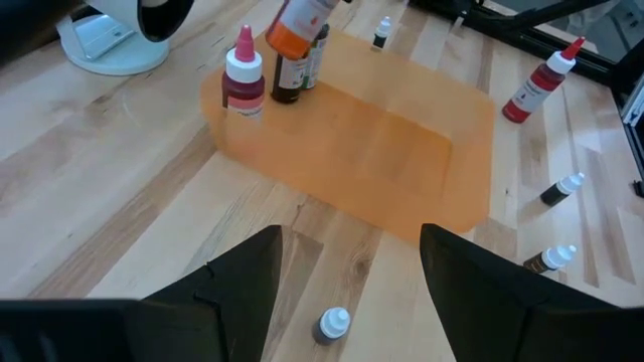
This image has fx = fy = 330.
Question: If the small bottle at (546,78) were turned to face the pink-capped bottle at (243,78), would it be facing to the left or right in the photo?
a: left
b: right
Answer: a

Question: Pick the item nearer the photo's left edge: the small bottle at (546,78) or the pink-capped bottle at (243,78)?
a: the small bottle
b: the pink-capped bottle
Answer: b

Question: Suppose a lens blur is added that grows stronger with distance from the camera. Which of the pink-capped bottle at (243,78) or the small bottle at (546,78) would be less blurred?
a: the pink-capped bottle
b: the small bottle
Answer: a

